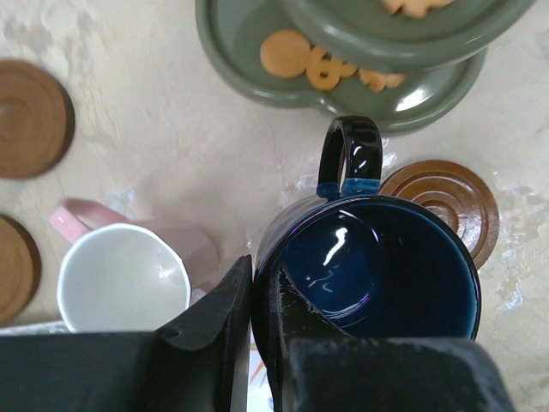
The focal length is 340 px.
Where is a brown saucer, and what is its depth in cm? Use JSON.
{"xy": [443, 186], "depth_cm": 28.5}
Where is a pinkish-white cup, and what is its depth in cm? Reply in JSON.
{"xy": [129, 274], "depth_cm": 25.0}
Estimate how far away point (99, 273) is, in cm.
21.7
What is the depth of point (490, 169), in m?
0.292
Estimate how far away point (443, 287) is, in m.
0.144
